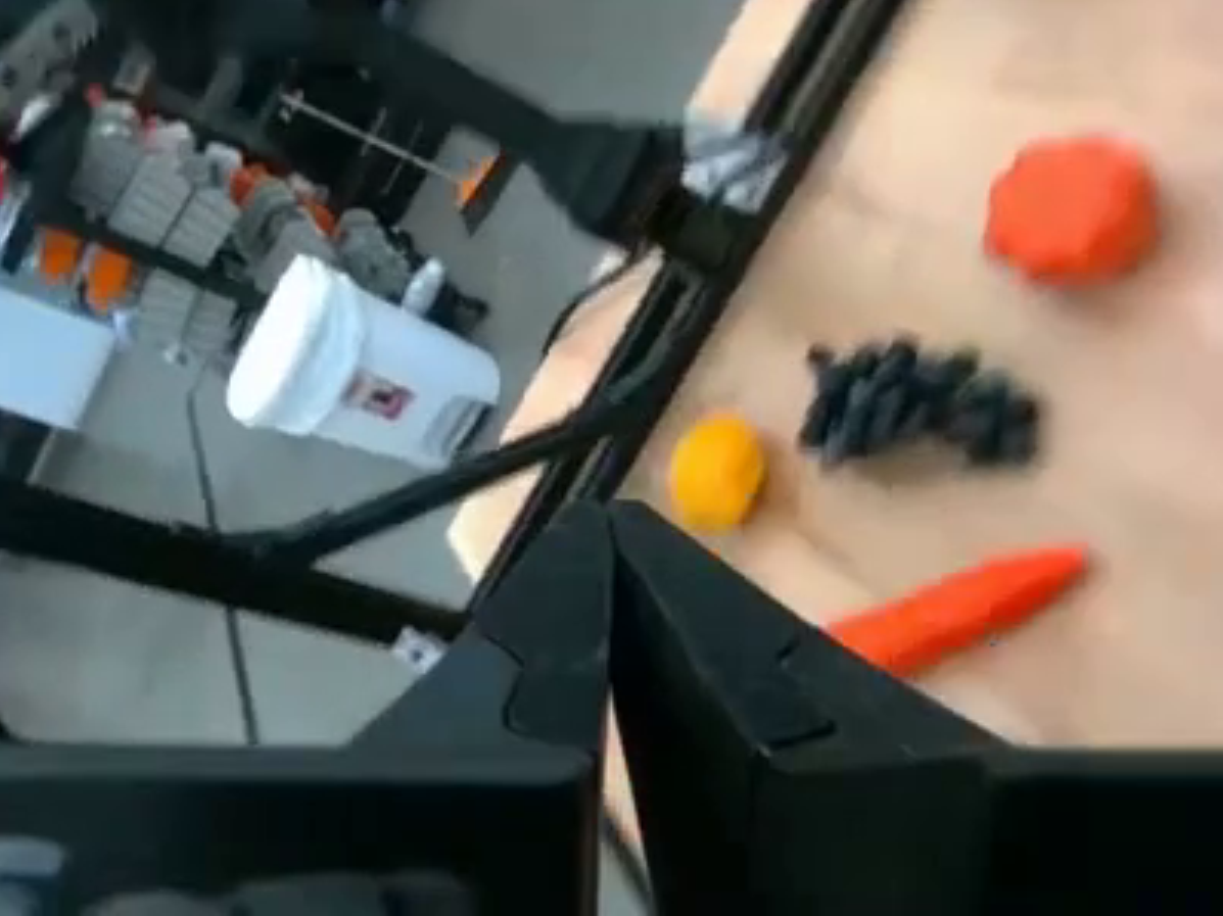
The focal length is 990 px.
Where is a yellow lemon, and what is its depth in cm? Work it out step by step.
Pixel: (721, 454)
Opposite edges: (717, 415), (717, 531)
Apparent size = 531 - 415 = 116 px
Real size ≈ 7.4 cm
Distance = focal length * real size / apparent size = 990 * 7.4 / 116 = 63.2 cm
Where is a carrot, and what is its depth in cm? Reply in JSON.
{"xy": [994, 595], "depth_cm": 46.8}
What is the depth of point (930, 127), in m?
0.63
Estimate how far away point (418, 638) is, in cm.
73.3
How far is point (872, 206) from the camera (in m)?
0.65
